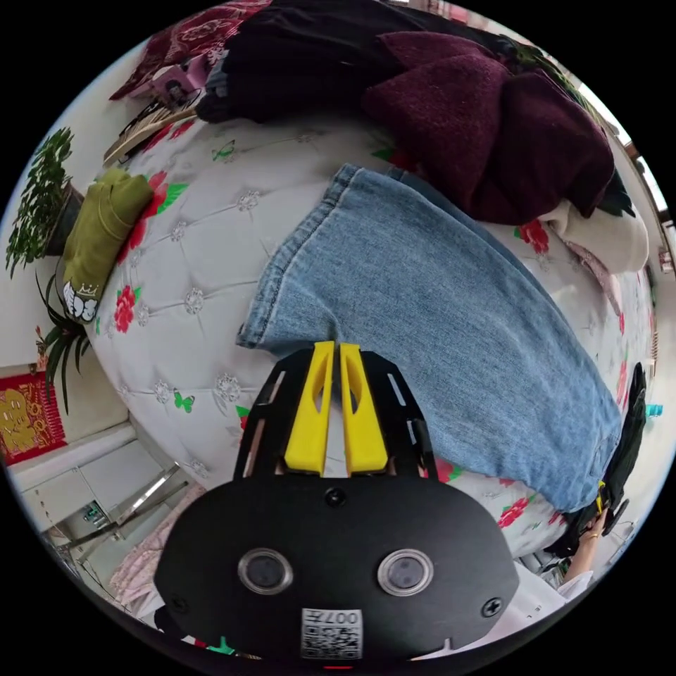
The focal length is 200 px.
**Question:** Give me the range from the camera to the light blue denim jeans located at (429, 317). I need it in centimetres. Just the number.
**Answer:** 18.2

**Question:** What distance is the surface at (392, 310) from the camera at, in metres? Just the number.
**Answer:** 0.183

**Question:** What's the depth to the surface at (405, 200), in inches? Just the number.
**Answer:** 6.9

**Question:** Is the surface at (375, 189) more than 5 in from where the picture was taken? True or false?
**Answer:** True.

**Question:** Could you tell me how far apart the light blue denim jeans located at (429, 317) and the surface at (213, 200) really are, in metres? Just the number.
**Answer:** 0.307

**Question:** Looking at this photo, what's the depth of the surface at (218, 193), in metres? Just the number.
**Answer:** 0.190

